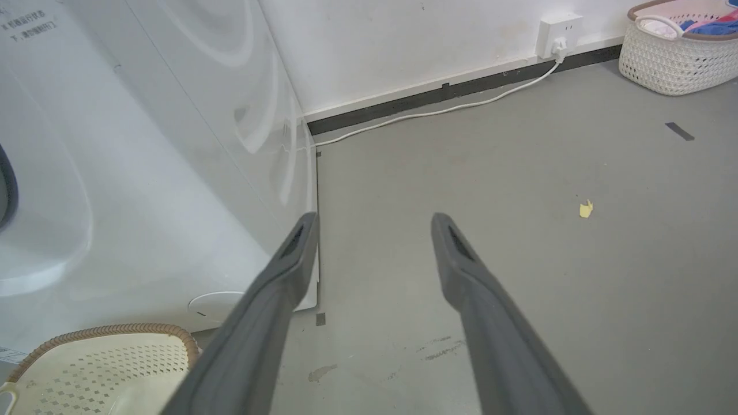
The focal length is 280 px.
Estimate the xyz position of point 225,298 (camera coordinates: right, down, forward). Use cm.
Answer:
(-21.0, 10.8, 41.2)

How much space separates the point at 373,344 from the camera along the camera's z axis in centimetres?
45.6

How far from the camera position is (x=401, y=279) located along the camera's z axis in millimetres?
520

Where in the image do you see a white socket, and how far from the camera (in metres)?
(558, 29), 0.734 metres

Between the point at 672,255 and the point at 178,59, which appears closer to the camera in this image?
the point at 178,59

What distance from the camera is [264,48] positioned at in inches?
23.18

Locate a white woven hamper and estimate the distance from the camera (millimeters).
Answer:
(674,63), 647 millimeters

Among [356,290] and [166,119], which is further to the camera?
[356,290]

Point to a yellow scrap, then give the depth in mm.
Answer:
(586, 208), 541 mm

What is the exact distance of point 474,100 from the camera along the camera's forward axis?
0.821 m

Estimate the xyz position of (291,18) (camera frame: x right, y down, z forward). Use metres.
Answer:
(-0.186, -0.493, 0.673)

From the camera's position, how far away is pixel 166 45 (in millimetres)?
242

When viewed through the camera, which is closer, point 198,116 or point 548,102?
point 198,116

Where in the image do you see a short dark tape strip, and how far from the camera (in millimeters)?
(679,131), 618 millimeters

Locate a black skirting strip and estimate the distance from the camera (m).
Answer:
(461,89), 0.837 m

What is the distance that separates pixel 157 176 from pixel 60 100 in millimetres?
80

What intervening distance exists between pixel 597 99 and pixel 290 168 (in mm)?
819

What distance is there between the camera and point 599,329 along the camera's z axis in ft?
1.330

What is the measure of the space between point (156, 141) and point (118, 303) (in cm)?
29.8

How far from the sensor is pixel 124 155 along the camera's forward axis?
0.231m

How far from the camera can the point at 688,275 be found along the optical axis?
1.390 ft

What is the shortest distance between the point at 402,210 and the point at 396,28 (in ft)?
1.558
